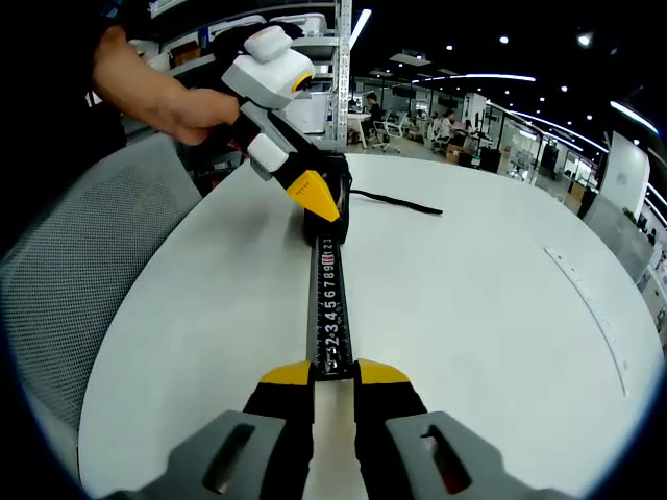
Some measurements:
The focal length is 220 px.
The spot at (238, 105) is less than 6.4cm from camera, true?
no

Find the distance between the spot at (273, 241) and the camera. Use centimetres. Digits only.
24

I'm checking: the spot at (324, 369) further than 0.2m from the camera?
no

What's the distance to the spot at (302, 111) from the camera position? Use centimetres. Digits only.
100

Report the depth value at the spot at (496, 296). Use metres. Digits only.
0.18

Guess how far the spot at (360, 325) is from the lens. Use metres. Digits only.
0.16

